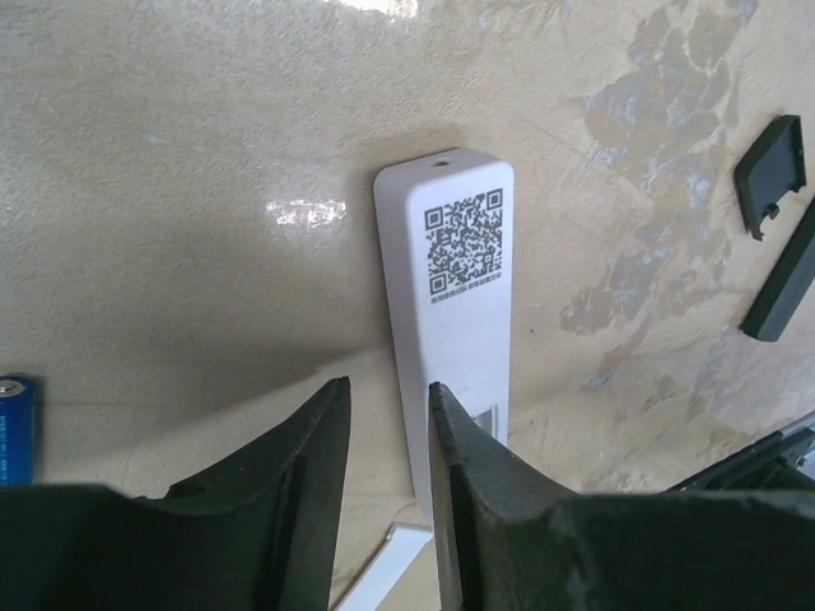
In the photo, the loose blue battery appears, relative to the remote, more to the left.
The way the loose blue battery must go, vertically in the frame, to land at the remote is up.
